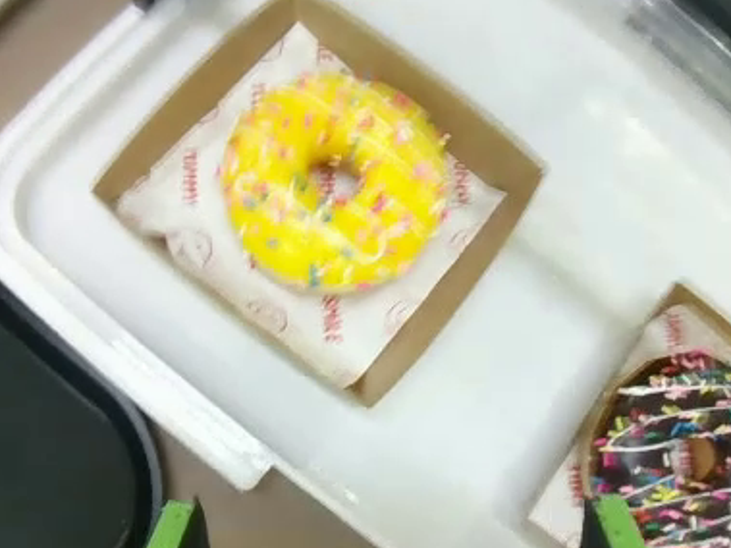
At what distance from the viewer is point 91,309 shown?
261 mm

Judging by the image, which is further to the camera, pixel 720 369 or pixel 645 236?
pixel 645 236

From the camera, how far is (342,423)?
277mm

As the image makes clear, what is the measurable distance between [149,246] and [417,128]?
0.119 m

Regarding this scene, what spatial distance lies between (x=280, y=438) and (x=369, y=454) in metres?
0.036

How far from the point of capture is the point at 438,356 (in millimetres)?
291

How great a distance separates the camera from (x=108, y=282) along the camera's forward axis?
0.274 m

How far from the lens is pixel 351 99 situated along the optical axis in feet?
0.901

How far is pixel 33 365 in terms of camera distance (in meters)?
0.274

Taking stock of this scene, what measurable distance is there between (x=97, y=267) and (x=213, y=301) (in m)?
0.051

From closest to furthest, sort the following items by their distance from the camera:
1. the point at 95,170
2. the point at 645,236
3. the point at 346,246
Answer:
1. the point at 346,246
2. the point at 95,170
3. the point at 645,236

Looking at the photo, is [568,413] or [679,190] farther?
[679,190]

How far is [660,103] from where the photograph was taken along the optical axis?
1.119 feet

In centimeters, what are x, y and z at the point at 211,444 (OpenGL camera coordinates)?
(-5.8, -6.4, -25.2)

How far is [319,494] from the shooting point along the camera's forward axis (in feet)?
0.842

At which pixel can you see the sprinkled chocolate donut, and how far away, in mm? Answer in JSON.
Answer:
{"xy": [691, 458], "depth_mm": 257}

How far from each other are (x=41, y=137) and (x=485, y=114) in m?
0.188

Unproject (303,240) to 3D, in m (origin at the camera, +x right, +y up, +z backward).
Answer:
(-0.023, 0.013, -0.261)
